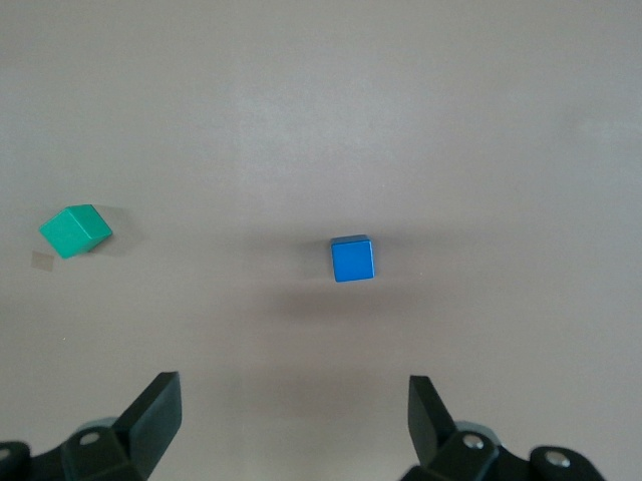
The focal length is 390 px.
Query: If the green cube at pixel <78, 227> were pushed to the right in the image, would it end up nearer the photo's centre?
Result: yes
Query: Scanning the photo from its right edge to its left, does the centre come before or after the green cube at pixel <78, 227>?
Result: before
